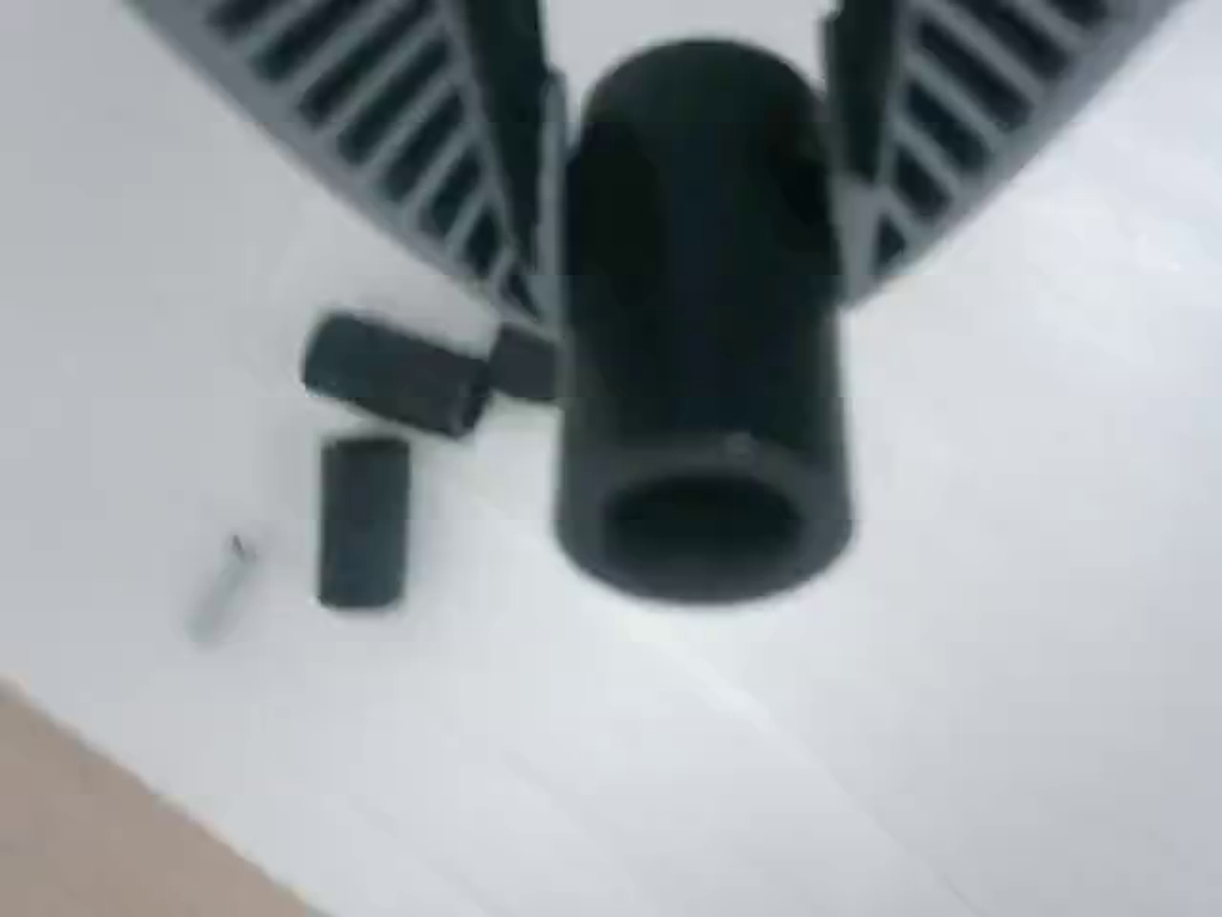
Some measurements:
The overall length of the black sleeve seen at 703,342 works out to 78 mm.
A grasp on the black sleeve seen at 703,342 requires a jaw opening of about 36 mm.
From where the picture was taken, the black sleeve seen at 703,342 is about 103 mm away.
